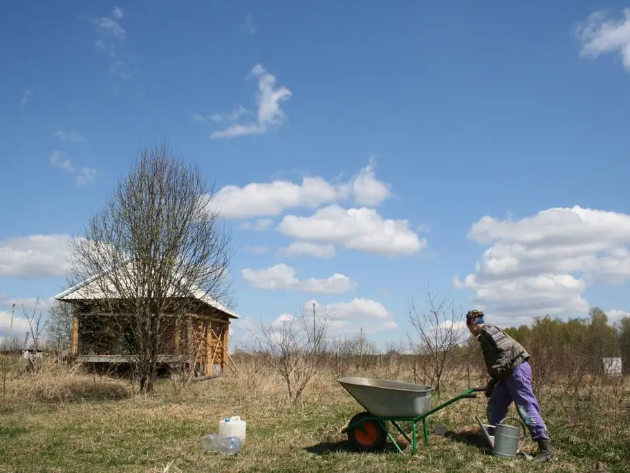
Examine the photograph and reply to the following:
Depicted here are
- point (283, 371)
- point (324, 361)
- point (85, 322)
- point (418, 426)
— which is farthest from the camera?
point (324, 361)

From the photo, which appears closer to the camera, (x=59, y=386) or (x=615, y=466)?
(x=615, y=466)

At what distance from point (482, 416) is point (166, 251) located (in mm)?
8173

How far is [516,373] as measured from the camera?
6.24 m

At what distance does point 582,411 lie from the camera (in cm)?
864

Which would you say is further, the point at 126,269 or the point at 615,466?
the point at 126,269

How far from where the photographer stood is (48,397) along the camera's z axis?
12.9 meters

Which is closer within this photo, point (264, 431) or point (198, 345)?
point (264, 431)

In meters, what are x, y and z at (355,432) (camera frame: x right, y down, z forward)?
(0.47, 2.27, 6.63)

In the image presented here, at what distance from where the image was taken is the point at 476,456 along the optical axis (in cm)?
618

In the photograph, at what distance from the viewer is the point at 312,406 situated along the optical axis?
11019 millimetres

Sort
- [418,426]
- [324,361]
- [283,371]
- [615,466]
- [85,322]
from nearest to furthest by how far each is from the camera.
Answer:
[615,466] < [418,426] < [283,371] < [85,322] < [324,361]

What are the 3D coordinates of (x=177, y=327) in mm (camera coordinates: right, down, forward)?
(-3304, 2177, 13846)

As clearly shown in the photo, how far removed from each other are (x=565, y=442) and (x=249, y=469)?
3.68 metres

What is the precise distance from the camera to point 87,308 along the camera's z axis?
16.8 metres

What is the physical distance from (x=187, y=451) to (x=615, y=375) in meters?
8.24

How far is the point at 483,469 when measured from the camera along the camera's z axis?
5.68 meters

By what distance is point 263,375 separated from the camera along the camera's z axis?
13.9 metres

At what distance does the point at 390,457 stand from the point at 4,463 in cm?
426

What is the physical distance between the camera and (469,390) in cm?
619

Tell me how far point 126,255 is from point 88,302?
1687 millimetres

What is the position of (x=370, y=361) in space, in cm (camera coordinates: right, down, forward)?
(192, 434, 1985)

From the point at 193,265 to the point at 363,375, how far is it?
7048mm
